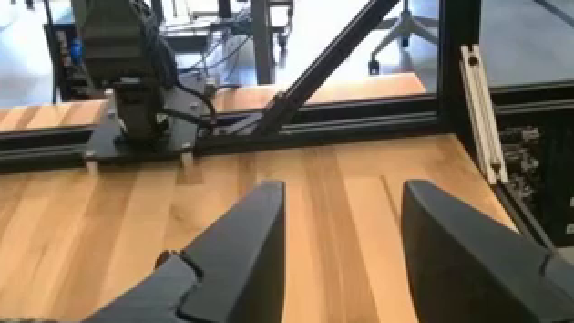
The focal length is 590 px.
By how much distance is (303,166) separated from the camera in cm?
65.7

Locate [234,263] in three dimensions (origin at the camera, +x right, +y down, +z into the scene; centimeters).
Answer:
(-0.6, 1.2, 7.3)

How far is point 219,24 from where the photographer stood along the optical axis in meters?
2.948

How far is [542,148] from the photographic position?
0.714m

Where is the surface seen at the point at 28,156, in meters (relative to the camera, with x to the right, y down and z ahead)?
(-0.302, -0.007, 0.693)

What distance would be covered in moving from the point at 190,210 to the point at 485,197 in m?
0.292

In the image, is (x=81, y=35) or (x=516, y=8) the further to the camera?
(x=516, y=8)

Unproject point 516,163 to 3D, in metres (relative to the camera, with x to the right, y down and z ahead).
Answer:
(0.282, 0.001, 0.723)

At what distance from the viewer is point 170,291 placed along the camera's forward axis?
0.067 metres

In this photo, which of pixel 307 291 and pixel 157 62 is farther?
pixel 157 62

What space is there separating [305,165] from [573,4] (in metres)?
3.879

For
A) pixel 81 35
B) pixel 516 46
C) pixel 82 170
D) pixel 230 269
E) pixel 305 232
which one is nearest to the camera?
pixel 230 269

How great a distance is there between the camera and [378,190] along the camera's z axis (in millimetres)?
607

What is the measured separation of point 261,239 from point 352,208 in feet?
1.665

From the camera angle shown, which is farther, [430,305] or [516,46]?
[516,46]

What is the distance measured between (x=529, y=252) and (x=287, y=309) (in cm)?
41.1

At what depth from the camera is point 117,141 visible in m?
0.689

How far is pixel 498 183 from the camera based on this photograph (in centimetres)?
60.2

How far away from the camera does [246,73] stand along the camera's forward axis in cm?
278.9

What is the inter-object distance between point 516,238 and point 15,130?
0.771 m

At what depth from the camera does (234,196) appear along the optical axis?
61.7 cm

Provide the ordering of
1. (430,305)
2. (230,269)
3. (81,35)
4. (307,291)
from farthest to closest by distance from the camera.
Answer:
(81,35) > (307,291) > (430,305) > (230,269)

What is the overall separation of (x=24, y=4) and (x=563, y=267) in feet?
16.131
